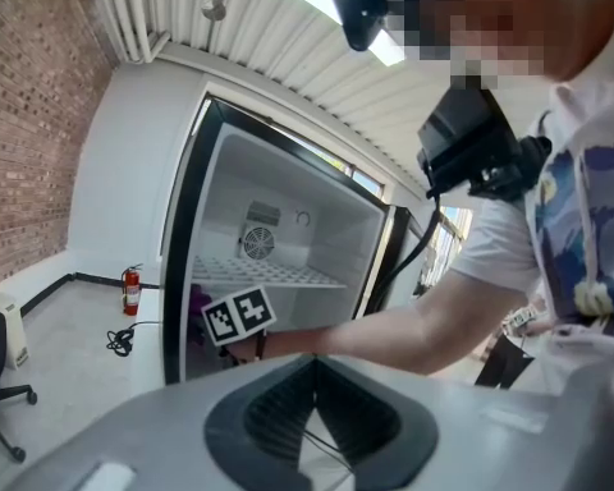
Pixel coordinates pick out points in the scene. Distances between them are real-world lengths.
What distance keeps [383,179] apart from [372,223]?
11.689ft

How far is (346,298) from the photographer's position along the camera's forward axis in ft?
1.387

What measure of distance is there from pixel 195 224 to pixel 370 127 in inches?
115.97

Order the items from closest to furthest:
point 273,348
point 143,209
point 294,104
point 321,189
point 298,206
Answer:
point 273,348 → point 321,189 → point 298,206 → point 143,209 → point 294,104

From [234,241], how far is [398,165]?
373.0 centimetres

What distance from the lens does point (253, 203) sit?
1.319 ft

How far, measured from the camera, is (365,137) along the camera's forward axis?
274.0cm

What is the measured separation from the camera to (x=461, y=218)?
3690mm

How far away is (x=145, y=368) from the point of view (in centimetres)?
27.4

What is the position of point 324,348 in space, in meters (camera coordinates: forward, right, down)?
(0.237, 0.023, 0.138)

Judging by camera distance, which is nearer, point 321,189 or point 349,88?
point 321,189

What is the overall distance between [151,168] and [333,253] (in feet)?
7.478

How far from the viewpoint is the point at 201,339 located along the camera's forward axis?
30.6 cm

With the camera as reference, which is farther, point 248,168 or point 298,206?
point 298,206

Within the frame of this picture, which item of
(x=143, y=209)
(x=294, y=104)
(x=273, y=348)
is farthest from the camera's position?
(x=294, y=104)

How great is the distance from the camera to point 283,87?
6.653 ft

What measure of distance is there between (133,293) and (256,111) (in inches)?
98.68

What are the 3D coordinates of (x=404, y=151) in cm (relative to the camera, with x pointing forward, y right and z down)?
(272.8, 152.6, -150.9)

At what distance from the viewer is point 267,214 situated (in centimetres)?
42.7

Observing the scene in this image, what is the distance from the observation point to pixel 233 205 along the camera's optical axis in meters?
0.376

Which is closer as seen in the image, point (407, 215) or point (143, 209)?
point (407, 215)

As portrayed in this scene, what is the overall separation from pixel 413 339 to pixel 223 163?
37.0cm

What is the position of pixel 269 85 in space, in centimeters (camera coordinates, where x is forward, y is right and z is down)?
(194.6, -44.8, -191.7)
